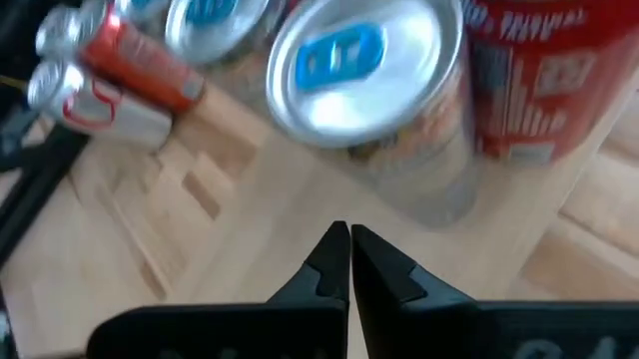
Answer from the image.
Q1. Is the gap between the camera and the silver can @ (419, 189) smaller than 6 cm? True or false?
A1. false

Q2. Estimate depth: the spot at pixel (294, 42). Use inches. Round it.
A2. Roughly 4 in.

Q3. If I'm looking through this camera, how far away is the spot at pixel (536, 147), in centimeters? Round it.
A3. 15 cm from the camera.

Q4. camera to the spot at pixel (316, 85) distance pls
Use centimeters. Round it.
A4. 9 cm, roughly.

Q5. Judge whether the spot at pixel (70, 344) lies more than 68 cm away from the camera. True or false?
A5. false

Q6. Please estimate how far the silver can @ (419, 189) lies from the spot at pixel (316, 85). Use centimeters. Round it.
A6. Roughly 6 cm.

